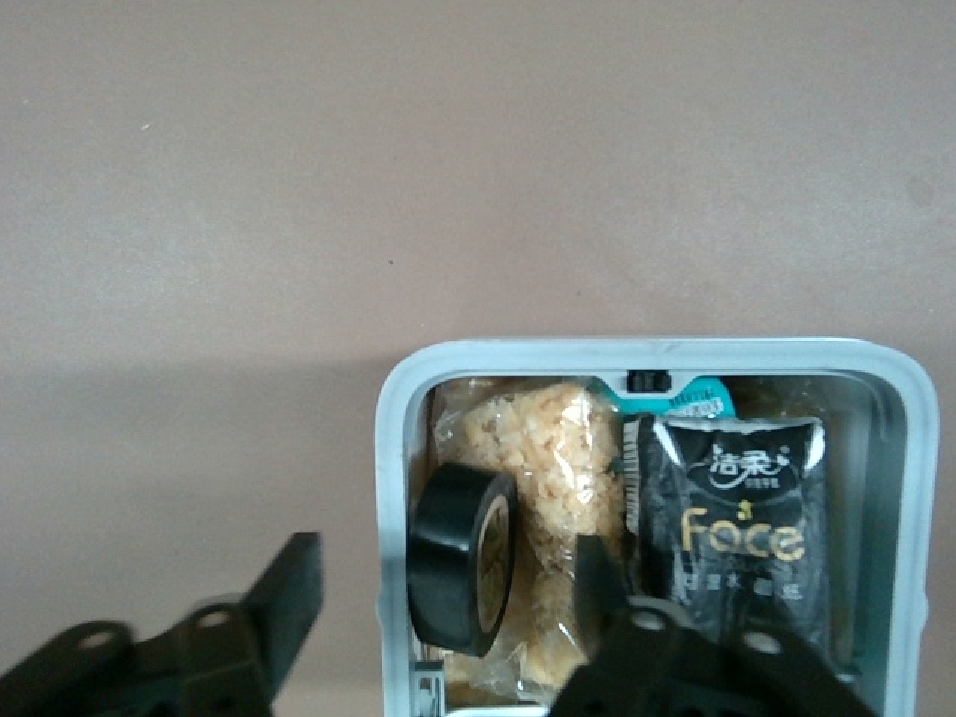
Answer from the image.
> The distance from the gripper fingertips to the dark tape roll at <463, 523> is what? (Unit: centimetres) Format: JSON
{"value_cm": 2.2}
